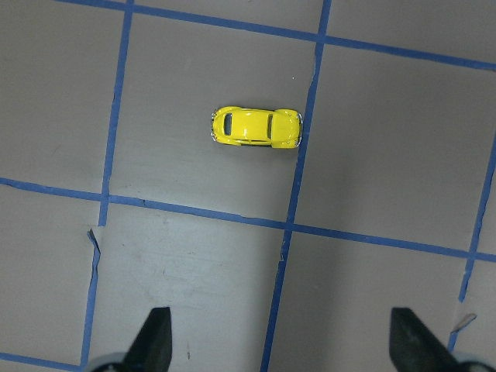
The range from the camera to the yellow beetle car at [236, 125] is 42 centimetres.
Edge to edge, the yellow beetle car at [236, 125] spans 4 centimetres.
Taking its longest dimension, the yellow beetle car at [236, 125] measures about 11 centimetres.
